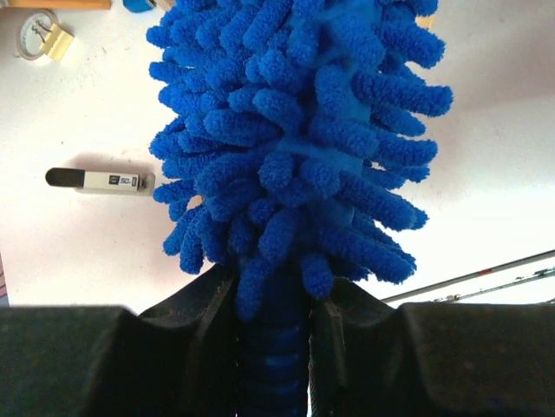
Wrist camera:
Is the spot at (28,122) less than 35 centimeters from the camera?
no

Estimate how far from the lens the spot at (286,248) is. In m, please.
0.09 meters

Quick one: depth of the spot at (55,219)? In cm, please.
55 centimeters

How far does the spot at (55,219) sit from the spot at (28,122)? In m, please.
0.19 meters

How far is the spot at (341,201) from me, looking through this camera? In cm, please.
10 centimeters

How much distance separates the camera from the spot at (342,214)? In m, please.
0.10 meters

